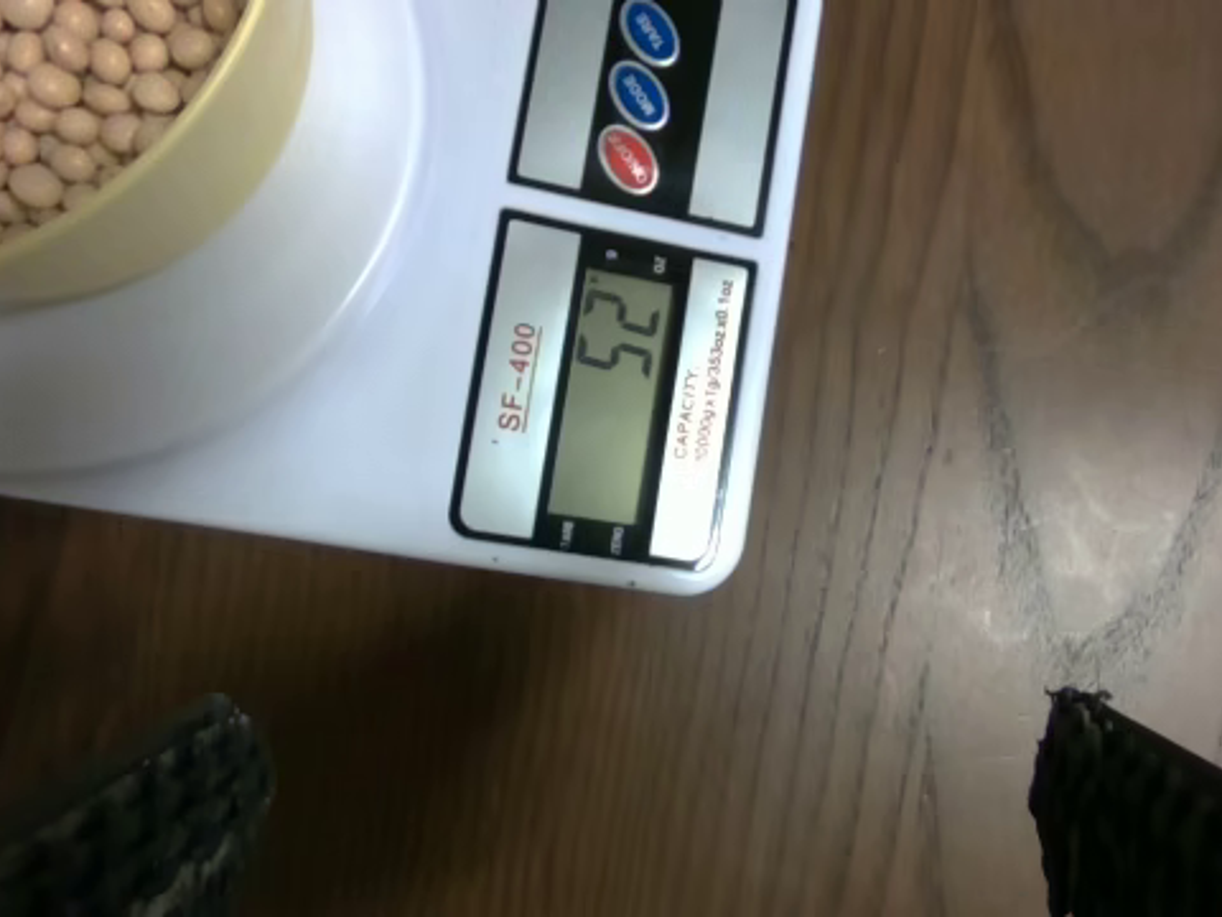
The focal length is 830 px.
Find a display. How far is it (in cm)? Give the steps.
Pixel: (614, 373)
Opposite edges: (591, 518), (630, 279)
Span in the image = sqrt((630 - 591)**2 + (518 - 279)**2) = 242 px
Actual span ~ 5.1 cm
Depth = focal length * actual span / span in the image = 830 * 5.1 / 242 = 17.5 cm
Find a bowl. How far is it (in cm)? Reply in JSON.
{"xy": [156, 212], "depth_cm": 11.8}
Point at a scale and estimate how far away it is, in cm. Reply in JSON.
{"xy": [439, 373], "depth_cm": 16.7}
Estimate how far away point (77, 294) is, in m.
0.132
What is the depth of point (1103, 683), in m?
0.199
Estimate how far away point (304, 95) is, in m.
0.146
